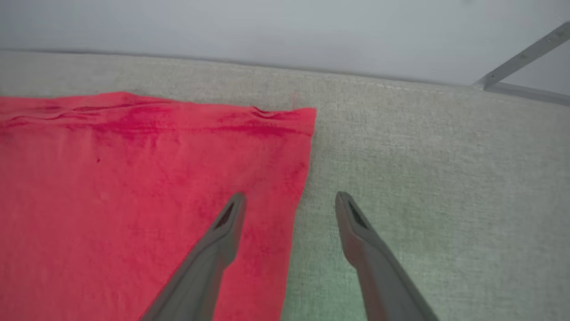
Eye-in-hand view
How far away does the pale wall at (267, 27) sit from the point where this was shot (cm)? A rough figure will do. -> Somewhere near 23 centimeters.
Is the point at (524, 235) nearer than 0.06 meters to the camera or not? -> No.
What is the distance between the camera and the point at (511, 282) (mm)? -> It's 133 millimeters away.
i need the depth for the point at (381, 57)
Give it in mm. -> It's 257 millimeters away.
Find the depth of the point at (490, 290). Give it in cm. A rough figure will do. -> Maybe 13 centimeters.
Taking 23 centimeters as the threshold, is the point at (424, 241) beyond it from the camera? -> No.
